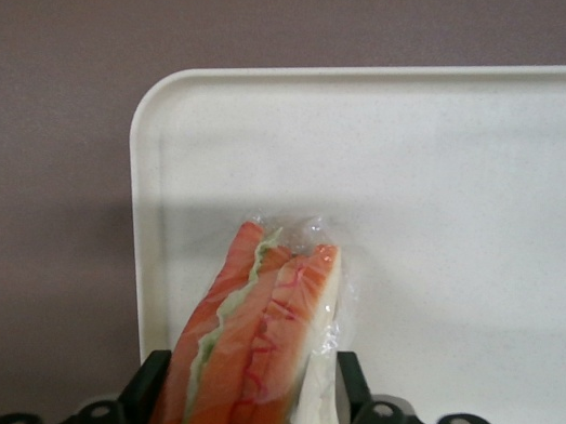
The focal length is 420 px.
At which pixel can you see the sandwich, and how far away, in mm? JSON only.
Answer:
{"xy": [258, 347], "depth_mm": 136}

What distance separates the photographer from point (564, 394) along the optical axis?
207 millimetres

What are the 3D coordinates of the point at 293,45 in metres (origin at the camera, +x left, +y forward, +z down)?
(-0.005, 0.207, -0.080)

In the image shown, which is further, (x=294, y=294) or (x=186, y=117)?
(x=186, y=117)

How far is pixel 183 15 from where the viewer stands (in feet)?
0.693

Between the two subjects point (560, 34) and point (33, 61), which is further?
point (33, 61)

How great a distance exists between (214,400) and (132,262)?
126 mm

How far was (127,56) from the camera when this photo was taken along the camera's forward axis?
21.6 cm

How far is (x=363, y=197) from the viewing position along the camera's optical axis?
20.8cm

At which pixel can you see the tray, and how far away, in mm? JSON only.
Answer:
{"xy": [458, 185], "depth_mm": 203}

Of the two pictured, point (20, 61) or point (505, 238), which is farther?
point (20, 61)

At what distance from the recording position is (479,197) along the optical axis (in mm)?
202

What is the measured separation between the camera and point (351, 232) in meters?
0.211

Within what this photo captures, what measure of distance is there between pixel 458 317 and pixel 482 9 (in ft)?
0.483

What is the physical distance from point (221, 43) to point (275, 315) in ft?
0.451

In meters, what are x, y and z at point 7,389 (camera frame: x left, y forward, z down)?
(0.165, 0.245, 0.106)

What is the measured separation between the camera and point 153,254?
22.1 cm

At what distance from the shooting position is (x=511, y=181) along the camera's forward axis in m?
0.200

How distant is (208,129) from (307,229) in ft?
0.233
